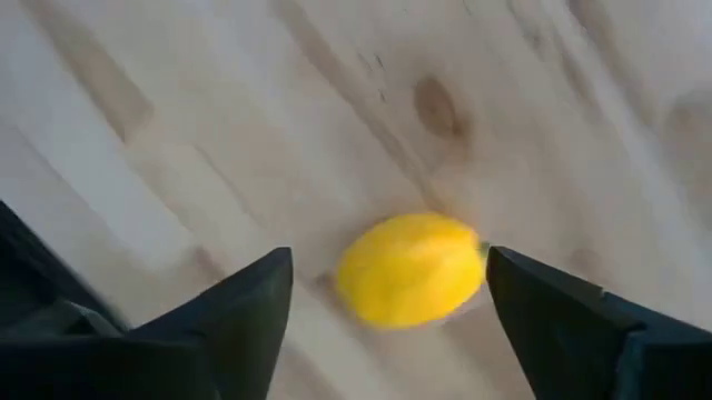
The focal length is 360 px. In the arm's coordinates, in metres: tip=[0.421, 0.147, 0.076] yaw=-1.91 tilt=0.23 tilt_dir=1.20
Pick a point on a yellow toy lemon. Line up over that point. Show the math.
Yellow toy lemon: at (412, 268)
Spot straight below the gripper: (419, 185)
Gap right in the image ≈ 0.002 m
Gap up in the image ≈ -0.023 m
Image right, in the arm's axes = (cos(yaw), sin(yaw)) = (cos(-1.91), sin(-1.91)) = (-0.333, -0.943)
Image up, in the arm's axes = (-sin(yaw), cos(yaw)) = (0.943, -0.333)
Move = gap right × image right + gap up × image up = 0.002 × (-0.333, -0.943) + (-0.023) × (0.943, -0.333) = (-0.022, 0.006) m
New position = tip + move = (0.421, 0.147) + (-0.022, 0.006) = (0.399, 0.153) m
Length of the move = √((-0.022)² + 0.006²) = 0.023 m
Lined up to begin with (within 0.02 m)? 0.023 ≥ 0.02, so no
